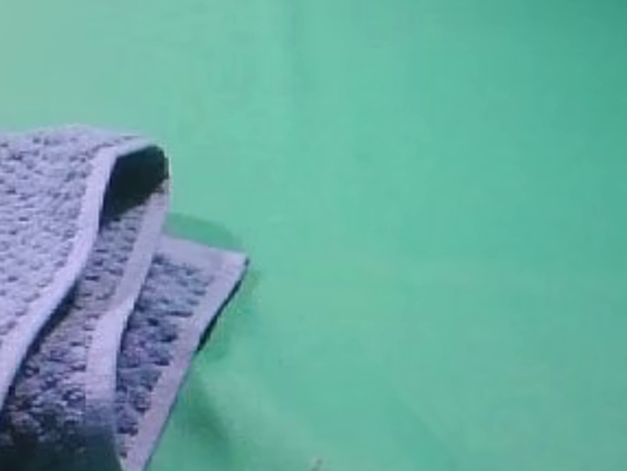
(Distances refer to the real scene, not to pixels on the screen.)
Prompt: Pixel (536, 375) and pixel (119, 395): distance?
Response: 132mm

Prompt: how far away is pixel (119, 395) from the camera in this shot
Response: 319mm

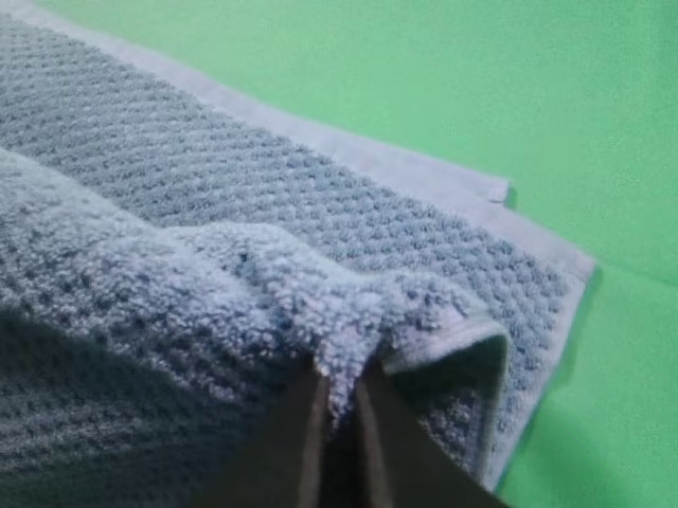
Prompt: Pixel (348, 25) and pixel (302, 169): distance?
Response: 100mm

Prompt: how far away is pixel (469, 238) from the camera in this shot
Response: 243mm

